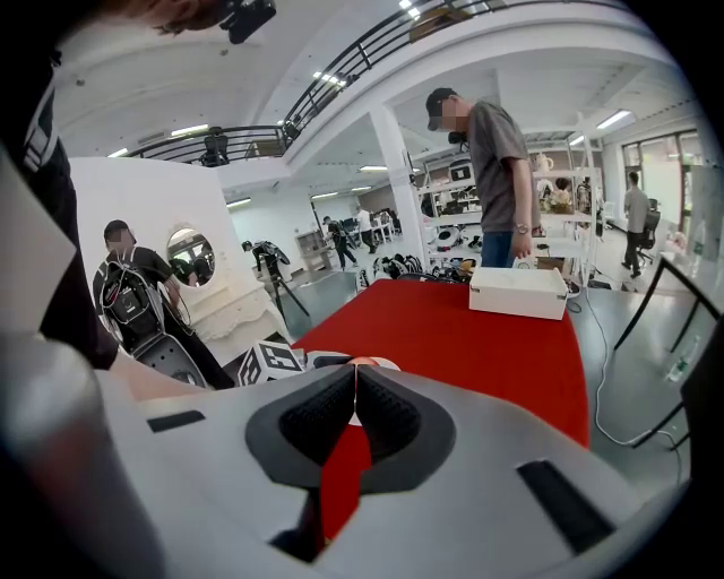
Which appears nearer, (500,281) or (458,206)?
(500,281)

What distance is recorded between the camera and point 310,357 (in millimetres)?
291

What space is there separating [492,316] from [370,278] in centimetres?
172.9

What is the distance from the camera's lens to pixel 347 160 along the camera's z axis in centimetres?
382.0

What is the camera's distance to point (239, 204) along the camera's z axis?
11.170 feet

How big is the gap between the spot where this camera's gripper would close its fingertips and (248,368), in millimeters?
177

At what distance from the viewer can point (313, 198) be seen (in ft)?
15.438

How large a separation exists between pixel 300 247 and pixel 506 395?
5.135 meters

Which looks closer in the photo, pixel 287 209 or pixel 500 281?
pixel 500 281

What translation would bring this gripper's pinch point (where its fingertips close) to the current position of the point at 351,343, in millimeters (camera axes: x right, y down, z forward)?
(-20, 110, 354)

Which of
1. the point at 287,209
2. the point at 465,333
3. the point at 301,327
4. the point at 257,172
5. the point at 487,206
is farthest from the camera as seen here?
the point at 287,209

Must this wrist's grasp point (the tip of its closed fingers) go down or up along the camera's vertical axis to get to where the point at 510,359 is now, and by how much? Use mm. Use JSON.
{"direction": "down", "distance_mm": 94}

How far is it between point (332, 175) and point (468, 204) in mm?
4884

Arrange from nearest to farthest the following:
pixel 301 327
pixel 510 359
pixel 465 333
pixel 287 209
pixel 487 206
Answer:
pixel 510 359 → pixel 465 333 → pixel 487 206 → pixel 301 327 → pixel 287 209

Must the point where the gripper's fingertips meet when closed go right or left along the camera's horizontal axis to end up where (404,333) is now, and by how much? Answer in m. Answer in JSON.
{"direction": "right", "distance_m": 0.122}

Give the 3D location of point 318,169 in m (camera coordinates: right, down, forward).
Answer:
(-1.069, -2.908, 3.767)

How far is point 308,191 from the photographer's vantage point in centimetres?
470.6

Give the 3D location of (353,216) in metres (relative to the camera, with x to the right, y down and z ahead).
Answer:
(-0.253, -2.303, 5.558)

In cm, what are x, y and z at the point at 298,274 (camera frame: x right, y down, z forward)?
(-187.0, -30.7, 490.9)

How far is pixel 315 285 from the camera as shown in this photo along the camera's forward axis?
3.678 m

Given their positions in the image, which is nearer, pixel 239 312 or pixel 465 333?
pixel 465 333

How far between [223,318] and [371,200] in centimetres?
532.9

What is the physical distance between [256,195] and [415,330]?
5101mm

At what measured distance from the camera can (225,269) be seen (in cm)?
145.5

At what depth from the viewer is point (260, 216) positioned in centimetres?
397.2

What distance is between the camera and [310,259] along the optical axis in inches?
196.01

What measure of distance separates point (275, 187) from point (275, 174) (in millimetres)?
1172
